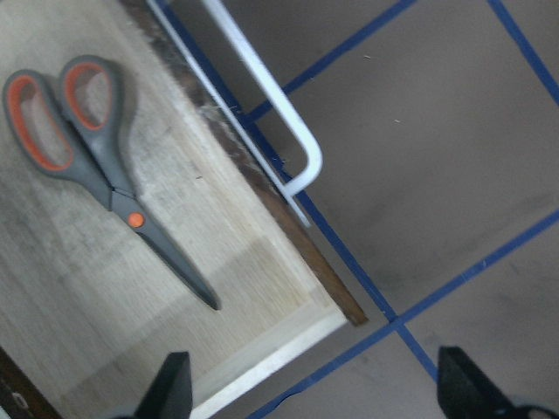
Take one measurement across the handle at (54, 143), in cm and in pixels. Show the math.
True span ≈ 3.3 cm
Endpoints: (30, 159), (73, 133)
Apparent span = √((73 − 30)² + (159 − 133)²) = 50 px
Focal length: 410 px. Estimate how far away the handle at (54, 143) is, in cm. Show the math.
Depth = focal length × true span / apparent span = 410 × 3.3 / 50 = 27.1 cm
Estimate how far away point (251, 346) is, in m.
0.272
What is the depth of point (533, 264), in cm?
37.8
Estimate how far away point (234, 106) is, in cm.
37.9
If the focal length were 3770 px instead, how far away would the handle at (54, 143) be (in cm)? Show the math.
Depth = focal length × true span / apparent span = 3770 × 3.3 / 50 = 248.8 cm
